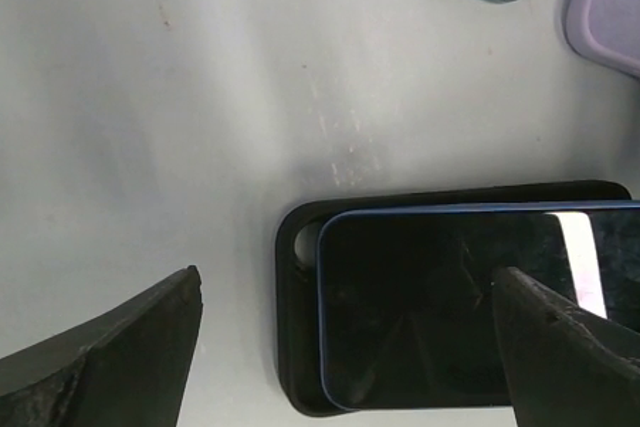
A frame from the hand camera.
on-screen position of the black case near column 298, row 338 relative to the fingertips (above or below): below
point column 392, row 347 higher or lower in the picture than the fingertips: lower
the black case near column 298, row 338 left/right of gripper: left
